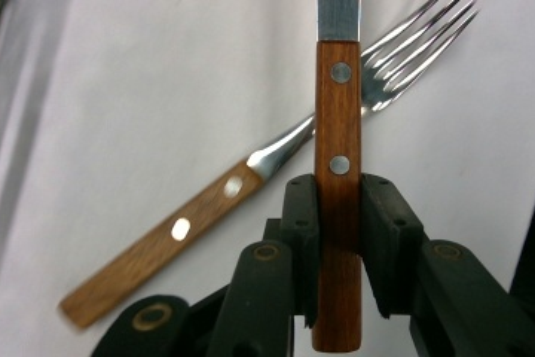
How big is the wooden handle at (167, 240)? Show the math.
Real size ≈ 9.9 cm
Opposite edges: (70, 317), (253, 173)
Apparent size = sqrt((253 - 70)^2 + (317 - 173)^2) = 233 px
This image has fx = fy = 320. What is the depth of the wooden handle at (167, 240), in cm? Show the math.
Distance = focal length * real size / apparent size = 320 * 9.9 / 233 = 13.6 cm
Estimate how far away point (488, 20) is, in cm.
13.8
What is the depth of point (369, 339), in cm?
13.8
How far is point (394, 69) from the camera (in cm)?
13.8
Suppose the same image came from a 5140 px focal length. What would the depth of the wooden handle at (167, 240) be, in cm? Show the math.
Distance = focal length * real size / apparent size = 5140 * 9.9 / 233 = 218.4 cm
